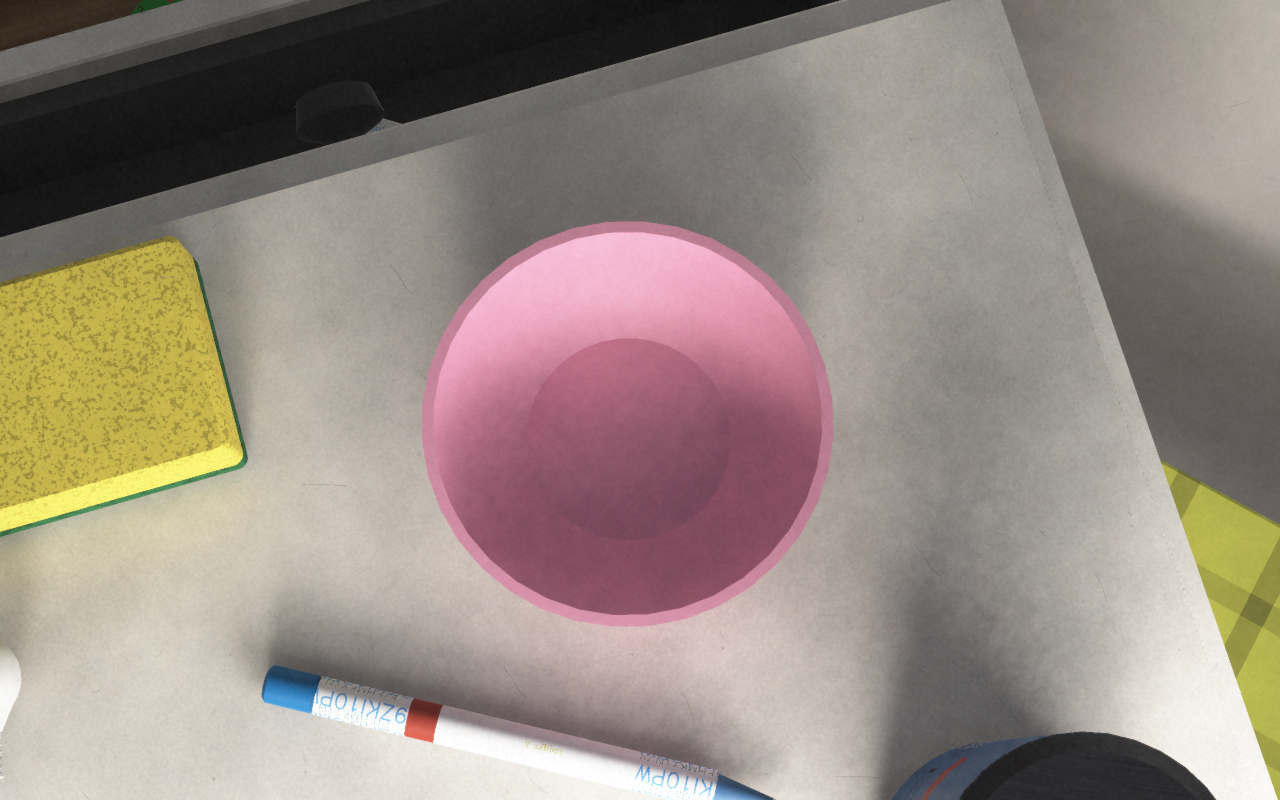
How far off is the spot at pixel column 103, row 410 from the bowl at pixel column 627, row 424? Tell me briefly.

About 13.9 centimeters.

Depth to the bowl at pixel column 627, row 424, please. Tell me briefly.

That's 55.9 centimeters.

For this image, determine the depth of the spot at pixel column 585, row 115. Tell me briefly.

Estimated at 57.9 centimeters.

